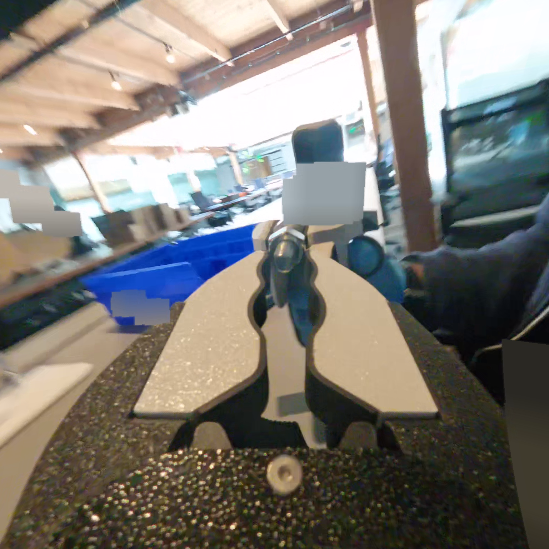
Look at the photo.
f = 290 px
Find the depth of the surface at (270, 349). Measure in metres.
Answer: 0.321 metres
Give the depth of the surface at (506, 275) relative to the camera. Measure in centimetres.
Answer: 27.2 centimetres
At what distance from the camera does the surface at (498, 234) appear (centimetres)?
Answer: 124.8 centimetres
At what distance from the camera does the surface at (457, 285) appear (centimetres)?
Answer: 27.4 centimetres
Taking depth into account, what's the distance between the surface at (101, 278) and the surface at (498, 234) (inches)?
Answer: 59.4 inches
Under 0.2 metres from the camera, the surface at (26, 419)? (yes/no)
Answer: no
